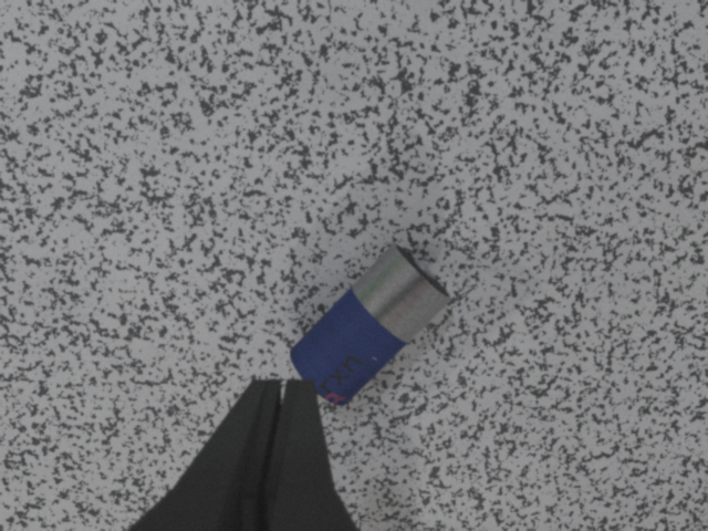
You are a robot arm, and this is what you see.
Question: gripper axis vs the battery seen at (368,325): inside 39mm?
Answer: yes

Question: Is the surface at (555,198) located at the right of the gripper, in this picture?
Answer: yes

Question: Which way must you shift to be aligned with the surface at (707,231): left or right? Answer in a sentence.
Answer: To bring the tool in line with the surface at (707,231), nudge it right.

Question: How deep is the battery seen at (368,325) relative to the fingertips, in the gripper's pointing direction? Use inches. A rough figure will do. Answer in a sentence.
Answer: The approach depth from the fingertips to the battery seen at (368,325) is about 3in.

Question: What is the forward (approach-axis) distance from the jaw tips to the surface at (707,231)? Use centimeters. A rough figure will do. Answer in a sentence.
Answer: The fingertips would draw level with the surface at (707,231) after a forward move of 11cm.

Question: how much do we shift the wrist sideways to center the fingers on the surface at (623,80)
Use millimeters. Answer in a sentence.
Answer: The arm's lateral step to align the jaws with the surface at (623,80) is 100mm to the right.

